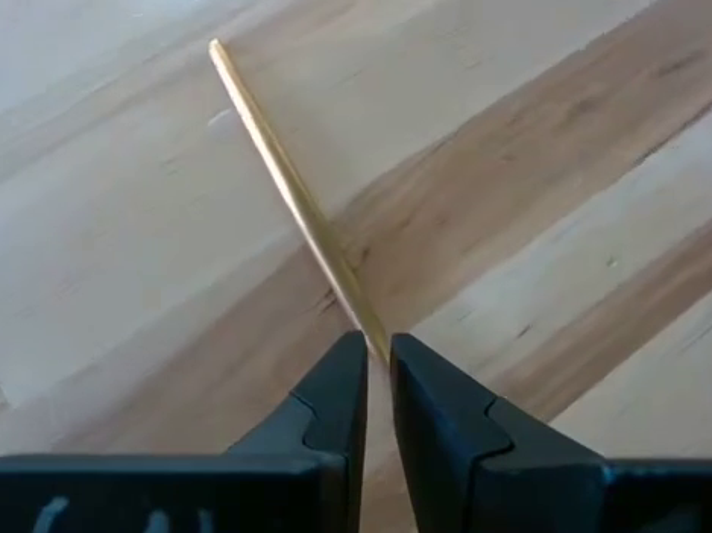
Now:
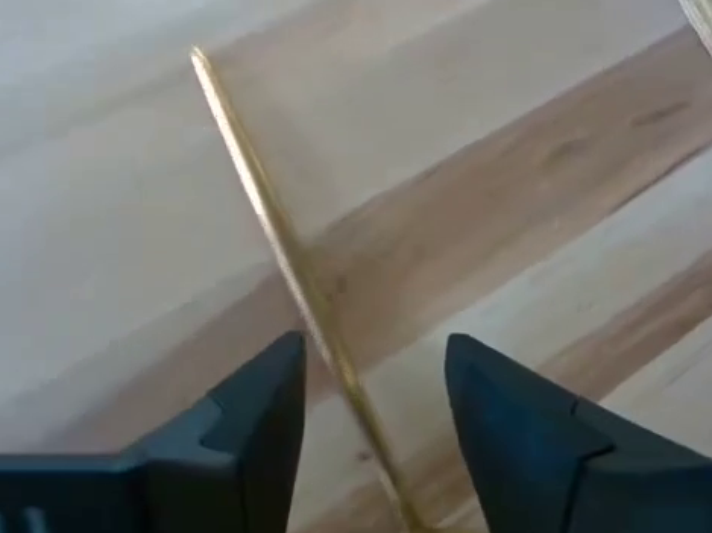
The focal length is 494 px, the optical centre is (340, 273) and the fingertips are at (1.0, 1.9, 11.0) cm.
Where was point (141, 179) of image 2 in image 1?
[168, 168]
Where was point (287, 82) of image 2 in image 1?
[300, 65]
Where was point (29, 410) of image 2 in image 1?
[79, 391]
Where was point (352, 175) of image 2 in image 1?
[368, 149]
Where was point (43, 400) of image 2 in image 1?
[91, 380]
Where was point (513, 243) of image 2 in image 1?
[535, 203]
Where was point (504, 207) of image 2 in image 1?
[522, 168]
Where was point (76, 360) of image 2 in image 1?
[119, 342]
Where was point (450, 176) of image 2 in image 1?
[464, 143]
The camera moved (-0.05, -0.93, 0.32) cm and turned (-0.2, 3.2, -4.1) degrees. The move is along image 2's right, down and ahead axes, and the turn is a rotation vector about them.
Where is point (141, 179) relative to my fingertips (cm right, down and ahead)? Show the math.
In image 1: (168, 168)
Lens distortion: small
Without the rotation = (168, 168) rotated by (0.2, -3.2, 4.1) degrees = (145, 151)
Parallax in y = 151 - 179 = -28 px
Pixels from centre = 151 - 273 = -122 px
Depth = (focal length * move down - pixels from centre * move ahead) / parallax = (494 * (-0.93) - (-122) * 0.32) / (-28) = (-459.42 - (-39.04)) / (-28) = -420.38 / (-28) = 15.0 cm
Right of the camera = (x - centre x) * depth / focal length = (141 - 340) * 15.0 / 494 = -6.0 cm
Down from the camera = (y - centre y) * depth / focal length = (179 - 273) * 15.0 / 494 = -2.9 cm
Offset = (right, down, depth) - fingertips = (-6.0, -2.9, 15.0) - (1.0, 1.9, 11.0) = (-7.0, -4.8, 4.0) cm
Between the fingers? no
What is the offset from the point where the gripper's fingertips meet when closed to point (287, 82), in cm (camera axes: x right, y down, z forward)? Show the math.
In image 1: (300, 65)
Lens distortion: small
Without the rotation = (300, 65) rotated by (0.2, -3.2, 4.1) degrees = (287, 59)
Parallax in y = 59 - 82 = -23 px
Pixels from centre = 59 - 273 = -214 px
Depth = (focal length * move down - pixels from centre * move ahead) / parallax = (494 * (-0.93) - (-214) * 0.32) / (-23) = (-459.42 - (-68.48)) / (-23) = -390.94 / (-23) = 17.0 cm
Right of the camera = (x - centre x) * depth / focal length = (287 - 340) * 17.0 / 494 = -1.8 cm
Down from the camera = (y - centre y) * depth / focal length = (82 - 273) * 17.0 / 494 = -6.6 cm
Offset = (right, down, depth) - fingertips = (-1.8, -6.6, 17.0) - (1.0, 1.9, 11.0) = (-2.8, -8.5, 6.0) cm
Between the fingers? no
